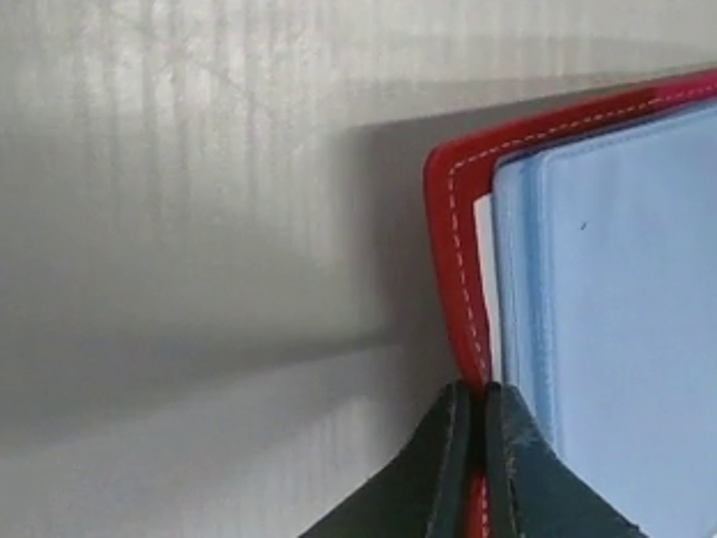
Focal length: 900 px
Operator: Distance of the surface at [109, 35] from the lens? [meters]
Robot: Depth: 0.131 m.
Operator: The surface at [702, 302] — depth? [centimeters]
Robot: About 17.4 cm.
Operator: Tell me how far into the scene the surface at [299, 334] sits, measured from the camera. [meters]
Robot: About 0.154 m from the camera.
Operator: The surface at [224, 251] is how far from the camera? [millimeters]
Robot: Looks like 145 mm.
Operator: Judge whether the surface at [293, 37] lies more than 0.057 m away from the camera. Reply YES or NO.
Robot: YES
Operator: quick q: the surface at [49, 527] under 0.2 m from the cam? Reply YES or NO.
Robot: YES
